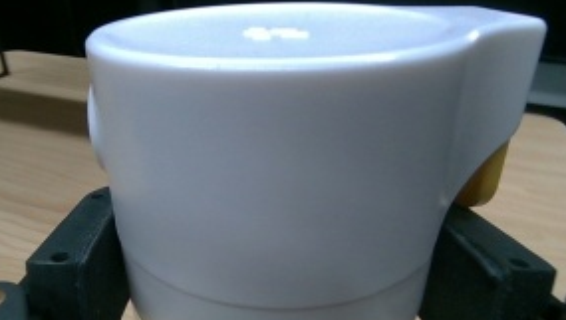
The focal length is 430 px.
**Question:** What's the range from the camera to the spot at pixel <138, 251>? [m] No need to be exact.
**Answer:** about 0.07 m

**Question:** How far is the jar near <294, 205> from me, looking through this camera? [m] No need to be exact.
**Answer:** about 0.06 m

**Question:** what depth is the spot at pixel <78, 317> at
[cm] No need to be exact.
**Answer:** about 6 cm

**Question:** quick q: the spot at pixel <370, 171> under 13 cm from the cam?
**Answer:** yes

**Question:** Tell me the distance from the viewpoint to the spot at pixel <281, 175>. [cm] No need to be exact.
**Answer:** about 5 cm

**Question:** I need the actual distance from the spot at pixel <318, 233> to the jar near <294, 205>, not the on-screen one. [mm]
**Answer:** about 6 mm

